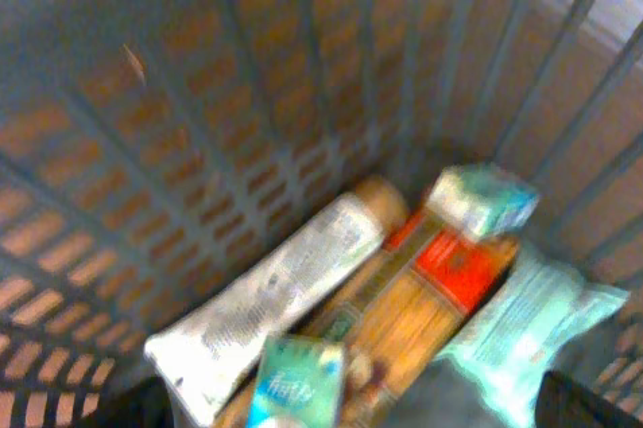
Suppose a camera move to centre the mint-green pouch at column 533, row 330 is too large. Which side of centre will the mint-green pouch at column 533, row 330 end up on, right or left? Left.
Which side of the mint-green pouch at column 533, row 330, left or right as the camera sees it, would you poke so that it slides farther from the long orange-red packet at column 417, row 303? Left.
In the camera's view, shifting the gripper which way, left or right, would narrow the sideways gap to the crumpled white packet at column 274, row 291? Left.
